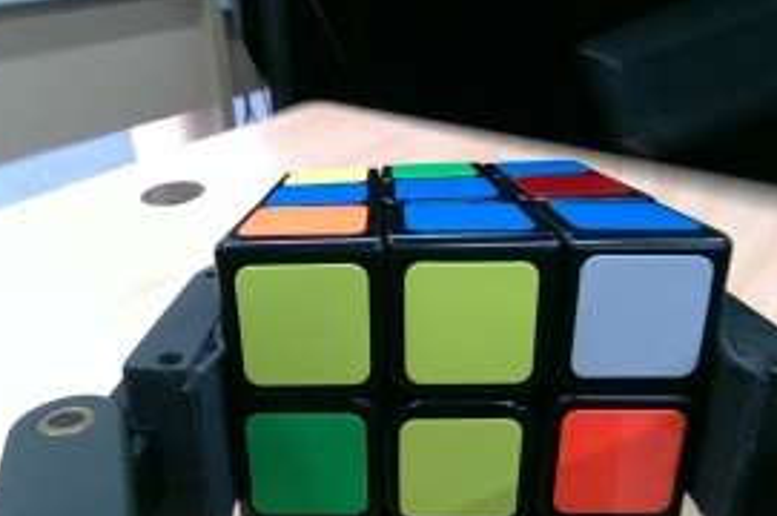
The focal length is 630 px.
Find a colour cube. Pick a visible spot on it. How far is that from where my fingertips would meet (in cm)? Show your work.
Where the fingertips would meet: at (435, 302), depth ~ 11.2 cm
Colour cube: at (471, 302), depth ~ 7.6 cm
Ahead = object depth - fingertip depth = 7.6 - 11.2 = -3.6 cm
Right of the fingertips ~ 0.1 cm
Down from the fingertips ~ -0.1 cm
Distance = sqrt(ahead**2 + right**2 + down**2) = sqrt((-3.6)**2 + 0.1**2 + (-0.1)**2) = 3.6 cm
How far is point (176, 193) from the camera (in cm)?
47.8
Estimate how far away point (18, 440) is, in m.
0.068
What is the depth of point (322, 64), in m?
1.522
